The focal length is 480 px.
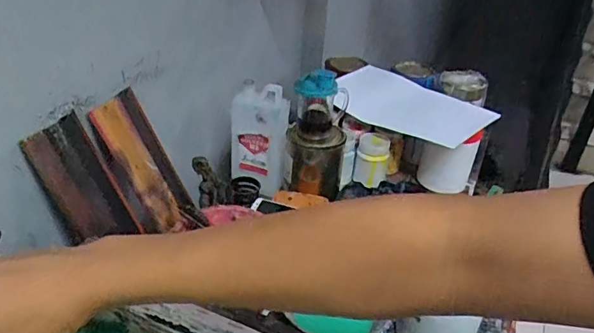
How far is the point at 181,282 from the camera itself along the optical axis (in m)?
0.313

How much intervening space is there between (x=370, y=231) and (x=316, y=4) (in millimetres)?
918

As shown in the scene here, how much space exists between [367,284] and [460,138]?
32.40 inches

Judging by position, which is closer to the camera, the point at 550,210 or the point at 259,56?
the point at 550,210

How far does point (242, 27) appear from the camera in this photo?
1.001 m

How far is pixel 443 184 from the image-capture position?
1047 millimetres

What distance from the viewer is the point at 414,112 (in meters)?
1.045

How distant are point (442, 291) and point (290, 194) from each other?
1.916 ft

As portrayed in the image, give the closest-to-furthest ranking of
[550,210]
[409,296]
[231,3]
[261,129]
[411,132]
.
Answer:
[550,210], [409,296], [261,129], [231,3], [411,132]

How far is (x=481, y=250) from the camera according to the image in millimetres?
273

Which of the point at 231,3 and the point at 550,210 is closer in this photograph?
the point at 550,210

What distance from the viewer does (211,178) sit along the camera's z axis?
2.394 feet

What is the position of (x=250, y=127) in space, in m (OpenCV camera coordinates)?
(-0.084, -0.069, 0.866)

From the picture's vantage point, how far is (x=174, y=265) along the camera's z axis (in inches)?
12.36

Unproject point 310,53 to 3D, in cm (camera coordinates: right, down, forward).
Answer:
(3.4, -28.1, 120.0)

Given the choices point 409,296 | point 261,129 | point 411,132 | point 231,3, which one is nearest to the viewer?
point 409,296

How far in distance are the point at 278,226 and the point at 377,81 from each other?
2.532 ft

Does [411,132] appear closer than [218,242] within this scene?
No

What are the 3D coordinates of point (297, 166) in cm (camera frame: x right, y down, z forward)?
(0.1, -0.1, 88.3)

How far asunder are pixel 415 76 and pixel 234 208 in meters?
0.621

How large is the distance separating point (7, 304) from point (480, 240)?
29.4cm

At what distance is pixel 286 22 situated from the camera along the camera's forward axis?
1142mm

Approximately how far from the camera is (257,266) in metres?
0.305
